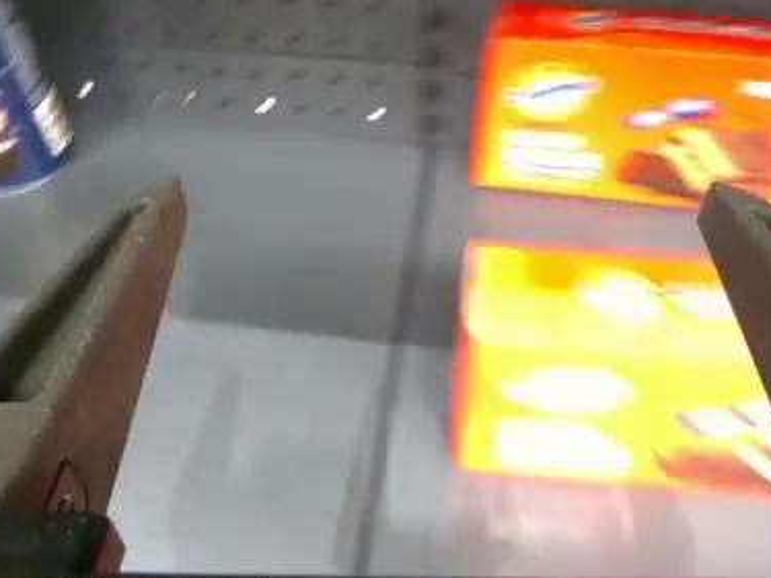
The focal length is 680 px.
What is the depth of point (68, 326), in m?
0.084
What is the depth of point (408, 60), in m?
0.390
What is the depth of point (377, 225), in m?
0.392
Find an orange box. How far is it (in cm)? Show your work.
Position in the image: (642, 105)
Opposite edges: (666, 204), (682, 15)
Size in the image = √((682 − 666)² + (204 − 15)²) = 190 px
Actual size ≈ 10.5 cm
Depth = focal length × actual size ÷ size in the image = 680 × 10.5 ÷ 190 = 37.6 cm
